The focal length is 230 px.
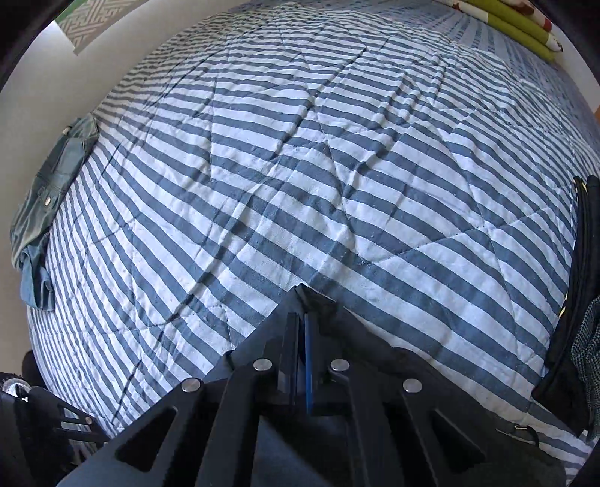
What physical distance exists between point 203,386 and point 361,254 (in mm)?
95

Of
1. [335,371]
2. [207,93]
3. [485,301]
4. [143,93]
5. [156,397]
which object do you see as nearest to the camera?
[335,371]

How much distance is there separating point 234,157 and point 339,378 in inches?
5.91

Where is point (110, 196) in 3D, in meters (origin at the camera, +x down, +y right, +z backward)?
(-0.068, -0.202, -0.176)

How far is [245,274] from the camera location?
12.8cm

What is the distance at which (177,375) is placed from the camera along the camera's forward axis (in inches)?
4.84

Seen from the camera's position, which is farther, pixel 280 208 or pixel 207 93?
pixel 207 93

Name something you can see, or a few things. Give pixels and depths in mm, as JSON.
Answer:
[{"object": "quilt", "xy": [300, 168], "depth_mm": 136}]

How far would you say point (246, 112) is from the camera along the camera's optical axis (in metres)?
0.16

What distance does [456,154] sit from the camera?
0.390 feet

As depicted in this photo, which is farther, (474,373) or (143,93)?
(143,93)

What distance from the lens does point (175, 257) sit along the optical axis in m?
0.14

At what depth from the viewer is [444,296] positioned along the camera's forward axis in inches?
4.15

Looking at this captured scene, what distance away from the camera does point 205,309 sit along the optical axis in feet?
0.42

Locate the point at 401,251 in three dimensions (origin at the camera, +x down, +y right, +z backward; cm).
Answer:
(-0.4, 5.2, -11.5)

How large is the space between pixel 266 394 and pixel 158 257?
12.7 cm

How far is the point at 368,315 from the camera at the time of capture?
11.3cm

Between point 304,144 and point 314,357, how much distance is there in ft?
0.42
